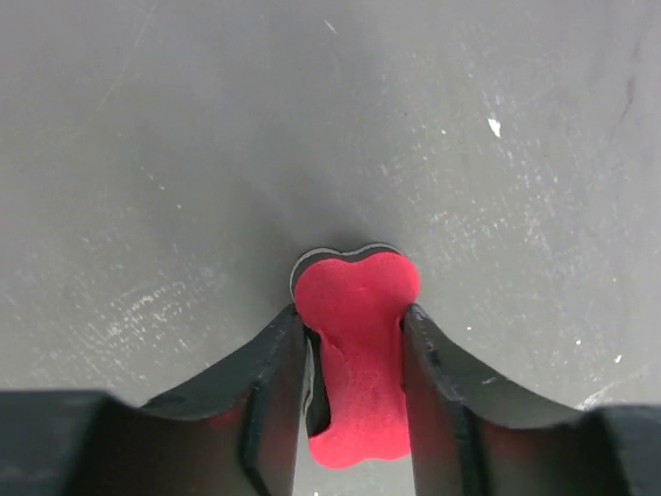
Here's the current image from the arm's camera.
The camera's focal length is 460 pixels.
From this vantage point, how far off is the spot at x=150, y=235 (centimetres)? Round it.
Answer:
About 14 centimetres
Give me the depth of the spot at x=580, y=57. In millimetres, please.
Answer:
About 138 millimetres
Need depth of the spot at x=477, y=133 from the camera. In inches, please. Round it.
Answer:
About 6 inches
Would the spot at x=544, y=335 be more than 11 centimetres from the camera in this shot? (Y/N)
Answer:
Y
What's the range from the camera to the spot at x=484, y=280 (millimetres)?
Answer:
About 155 millimetres
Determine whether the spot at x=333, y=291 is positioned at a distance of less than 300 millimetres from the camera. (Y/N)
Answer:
Y
